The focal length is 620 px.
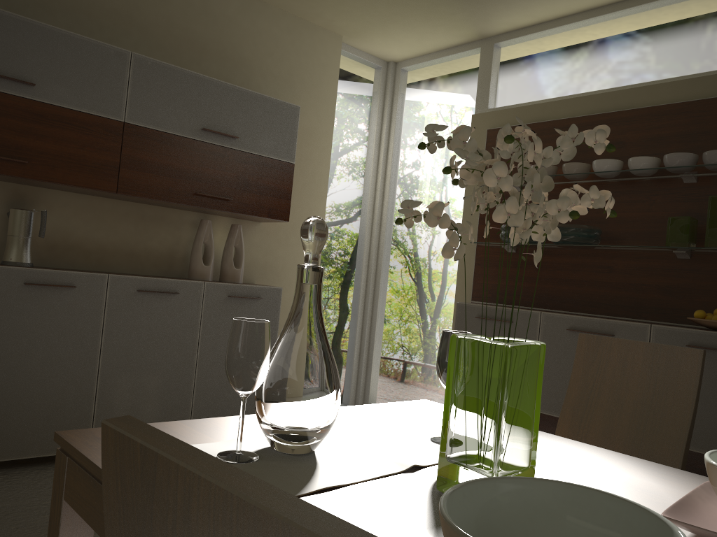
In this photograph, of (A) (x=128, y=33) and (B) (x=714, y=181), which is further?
(A) (x=128, y=33)

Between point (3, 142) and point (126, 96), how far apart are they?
2.24 feet

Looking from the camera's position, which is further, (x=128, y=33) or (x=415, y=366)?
(x=415, y=366)

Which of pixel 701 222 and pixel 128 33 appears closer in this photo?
pixel 701 222

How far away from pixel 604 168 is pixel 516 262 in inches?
34.6

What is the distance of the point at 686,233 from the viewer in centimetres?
313

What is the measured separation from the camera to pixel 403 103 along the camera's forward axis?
5220 mm

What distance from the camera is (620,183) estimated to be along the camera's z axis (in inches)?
142

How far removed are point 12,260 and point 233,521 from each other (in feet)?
11.0

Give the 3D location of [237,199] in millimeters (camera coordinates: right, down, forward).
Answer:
(-756, -432, 3888)

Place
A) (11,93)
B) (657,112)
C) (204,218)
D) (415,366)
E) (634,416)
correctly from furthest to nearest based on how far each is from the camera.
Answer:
(415,366) → (204,218) → (657,112) → (11,93) → (634,416)

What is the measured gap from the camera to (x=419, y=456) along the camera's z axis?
45.8 inches

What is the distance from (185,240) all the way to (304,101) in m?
1.41

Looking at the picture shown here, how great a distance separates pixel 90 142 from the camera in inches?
129

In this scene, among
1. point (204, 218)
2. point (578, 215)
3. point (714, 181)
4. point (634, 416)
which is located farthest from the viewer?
point (204, 218)

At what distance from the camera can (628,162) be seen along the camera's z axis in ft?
11.1

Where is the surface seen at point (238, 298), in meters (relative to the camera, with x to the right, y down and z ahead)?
(-0.76, 0.19, 3.93)

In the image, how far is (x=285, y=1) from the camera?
4320 mm

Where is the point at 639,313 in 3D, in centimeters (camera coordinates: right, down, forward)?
(157, 25, 347)

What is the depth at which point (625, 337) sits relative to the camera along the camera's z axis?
10.4ft

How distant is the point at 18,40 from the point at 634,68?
342 centimetres

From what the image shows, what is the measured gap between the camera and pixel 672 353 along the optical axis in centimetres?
169

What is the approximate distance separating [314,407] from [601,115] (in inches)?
130
